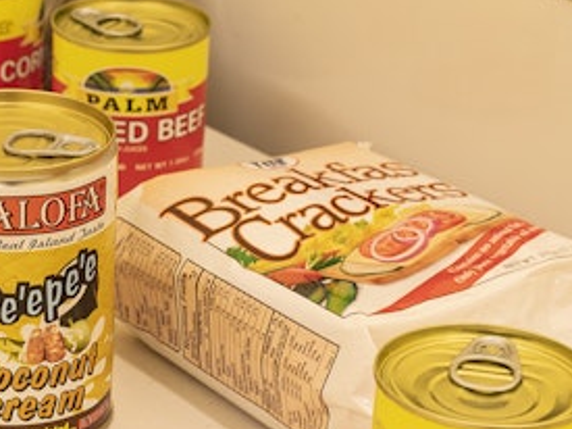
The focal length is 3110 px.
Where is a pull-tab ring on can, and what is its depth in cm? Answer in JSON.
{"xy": [48, 144], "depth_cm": 112.3}
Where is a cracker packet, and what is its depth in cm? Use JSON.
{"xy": [342, 284], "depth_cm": 113.7}
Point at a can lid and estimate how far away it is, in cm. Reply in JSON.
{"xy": [487, 377], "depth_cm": 103.8}
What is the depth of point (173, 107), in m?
1.278
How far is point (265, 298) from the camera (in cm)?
113.4
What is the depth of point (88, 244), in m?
1.108
